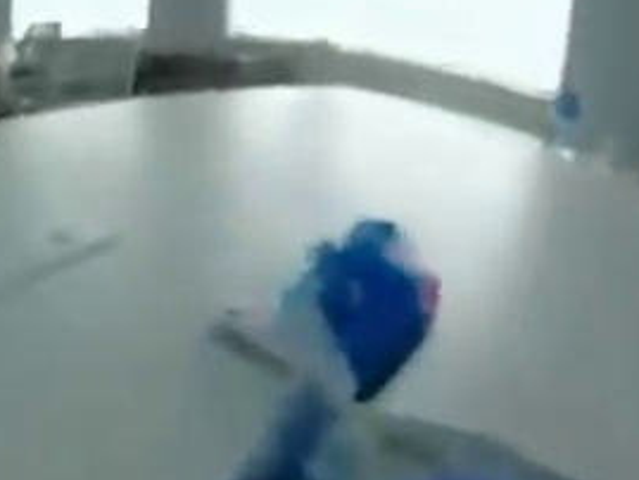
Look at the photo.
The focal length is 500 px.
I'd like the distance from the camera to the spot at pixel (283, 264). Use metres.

roughly 0.363m

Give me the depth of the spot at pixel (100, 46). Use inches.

roughly 88.1in

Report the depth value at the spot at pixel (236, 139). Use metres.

roughly 0.745m

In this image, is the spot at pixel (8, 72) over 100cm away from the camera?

yes

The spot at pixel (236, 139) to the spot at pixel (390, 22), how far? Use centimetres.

roughly 169.4cm

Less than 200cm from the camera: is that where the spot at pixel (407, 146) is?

yes

